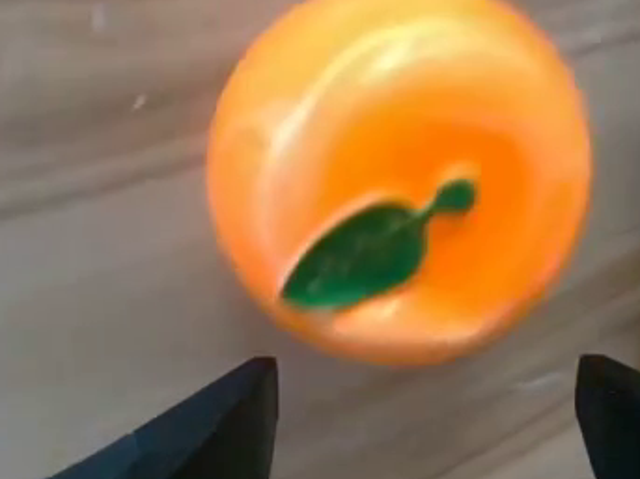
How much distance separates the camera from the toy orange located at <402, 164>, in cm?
About 7.3 cm.
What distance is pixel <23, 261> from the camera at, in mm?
About 107 mm.
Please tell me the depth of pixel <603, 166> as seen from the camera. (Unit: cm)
About 12.3 cm.
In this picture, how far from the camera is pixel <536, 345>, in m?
About 0.128 m.
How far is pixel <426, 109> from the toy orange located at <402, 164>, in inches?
About 0.3 in.
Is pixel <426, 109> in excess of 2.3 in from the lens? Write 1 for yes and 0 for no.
1
